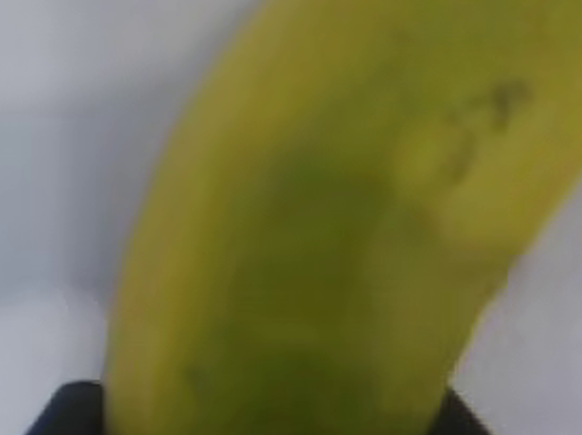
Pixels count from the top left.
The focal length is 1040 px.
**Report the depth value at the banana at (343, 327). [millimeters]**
86 mm

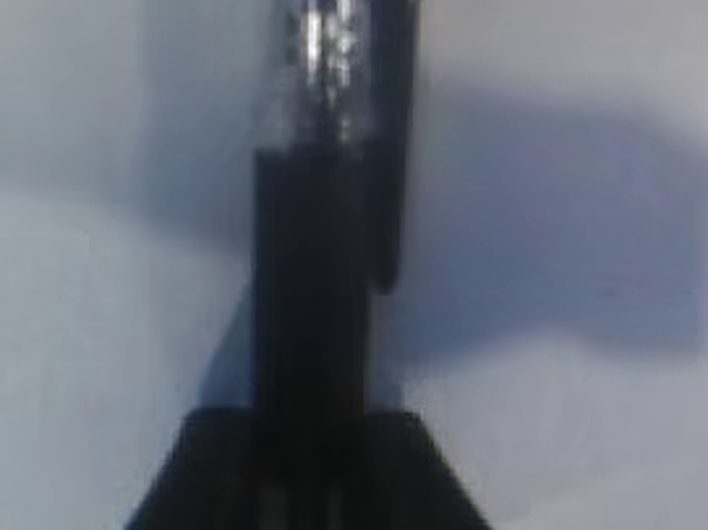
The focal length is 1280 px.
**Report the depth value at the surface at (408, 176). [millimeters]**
108 mm

